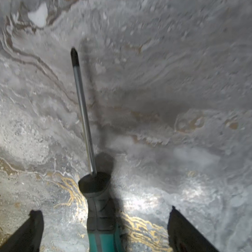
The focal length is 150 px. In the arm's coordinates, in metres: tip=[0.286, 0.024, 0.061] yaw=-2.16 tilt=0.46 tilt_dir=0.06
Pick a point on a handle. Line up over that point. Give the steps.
Handle: pixel (103, 231)
Where the gripper would land: (121, 184)
Offset right in the picture ≈ -0.009 m
Offset up in the picture ≈ -0.026 m
Picture right, in the arm's axes = (cos(yaw), sin(yaw)) = (cos(-2.16), sin(-2.16)) = (-0.556, -0.831)
Picture up, in the arm's axes = (-sin(yaw), cos(yaw)) = (0.831, -0.556)
Move = offset right * picture right + offset up * picture up = -0.009 * (-0.556, -0.831) + (-0.026) * (0.831, -0.556) = (-0.017, 0.022) m
New position = tip + move = (0.286, 0.024) + (-0.017, 0.022) = (0.269, 0.046) m
Length of the move = sqrt((-0.017)^2 + 0.022^2) = 0.028 m
Already lined up (within 0.02 m)? 0.028 >= 0.02, so no
